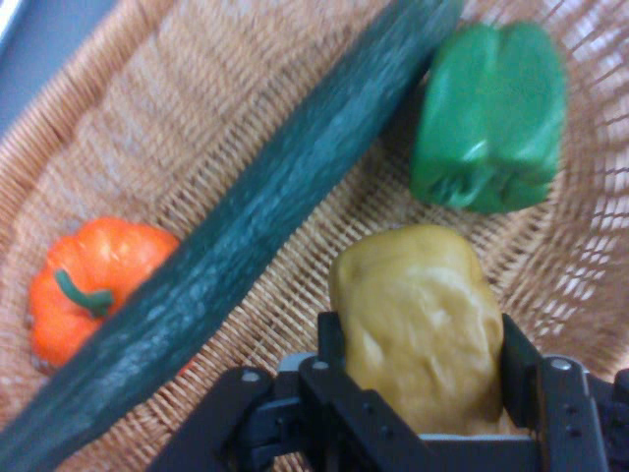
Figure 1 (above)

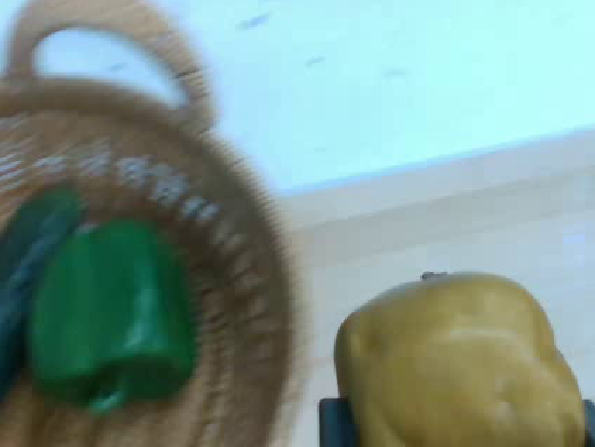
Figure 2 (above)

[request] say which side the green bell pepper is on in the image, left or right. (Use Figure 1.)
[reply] right
